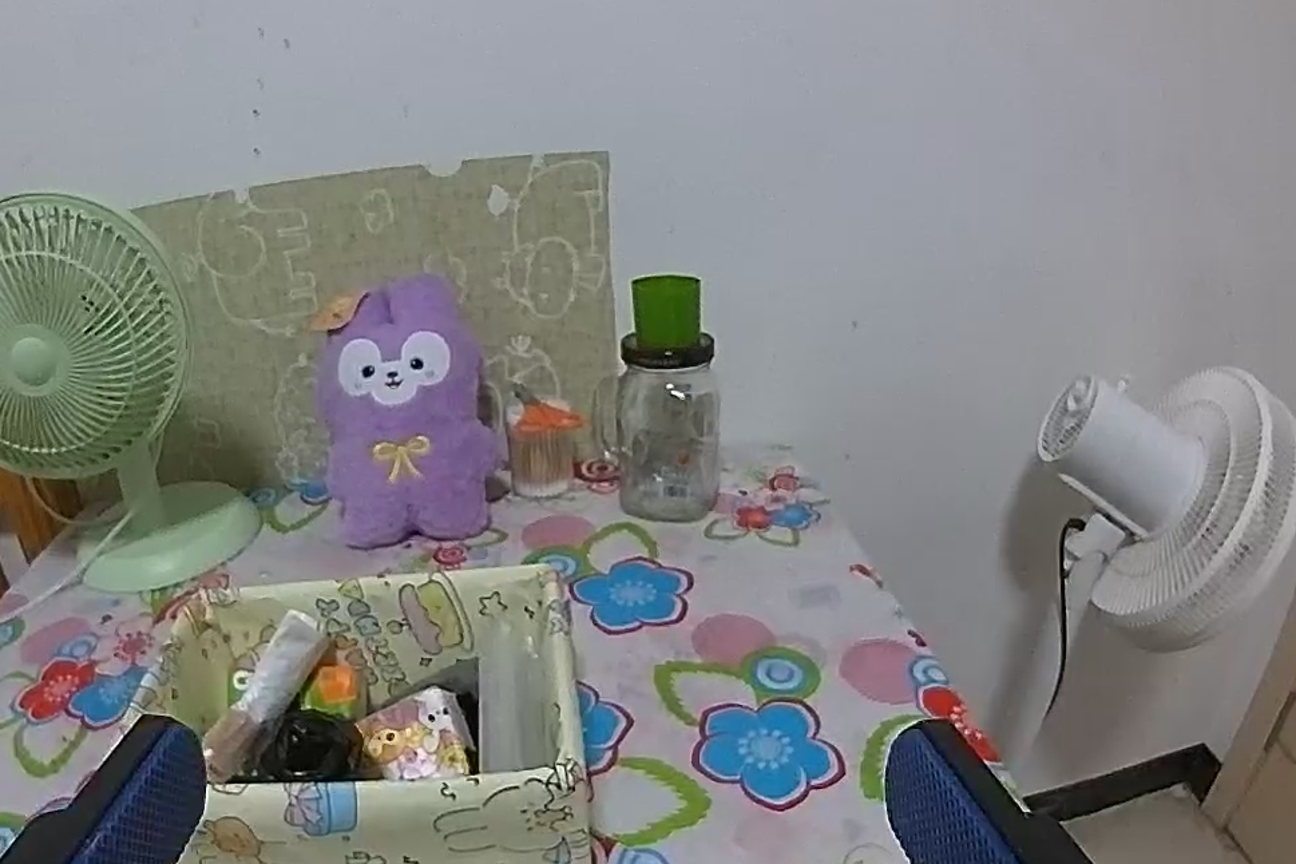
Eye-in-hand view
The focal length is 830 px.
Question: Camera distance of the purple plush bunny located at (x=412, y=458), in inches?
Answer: Estimated at 24.5 inches.

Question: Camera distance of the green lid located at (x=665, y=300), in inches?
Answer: Estimated at 23.0 inches.

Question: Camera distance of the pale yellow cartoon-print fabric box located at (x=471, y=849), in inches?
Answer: Estimated at 11.5 inches.

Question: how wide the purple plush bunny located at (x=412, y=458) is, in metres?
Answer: Somewhere near 0.121 metres.

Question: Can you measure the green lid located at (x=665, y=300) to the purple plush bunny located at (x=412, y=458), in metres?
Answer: Straight line: 0.223 metres.

